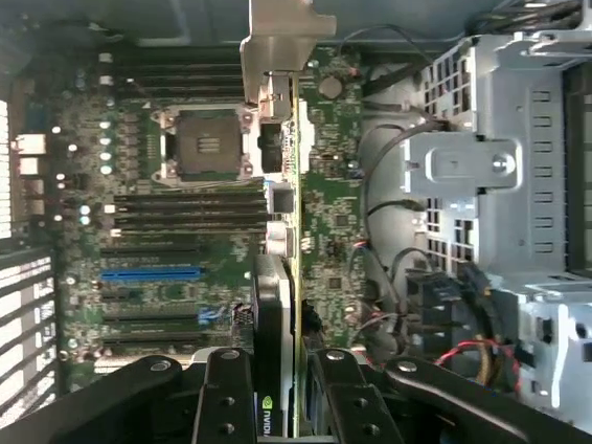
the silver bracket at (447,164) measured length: 0.085 m
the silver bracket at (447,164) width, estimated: 0.049 m
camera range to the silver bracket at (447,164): 0.306 m
